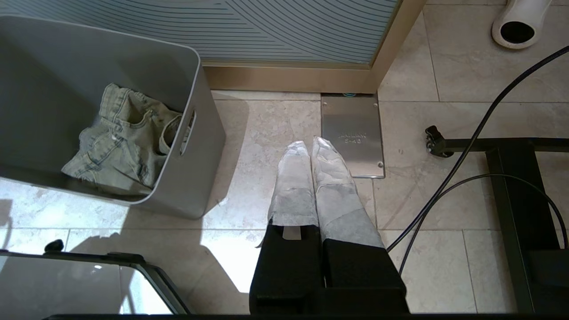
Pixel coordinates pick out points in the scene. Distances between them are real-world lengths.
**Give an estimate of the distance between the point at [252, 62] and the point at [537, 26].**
0.769 m.

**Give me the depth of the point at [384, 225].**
0.672 m.

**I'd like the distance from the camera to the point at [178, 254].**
0.651 m.

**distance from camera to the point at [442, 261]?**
0.650 m.

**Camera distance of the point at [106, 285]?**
0.385 m.

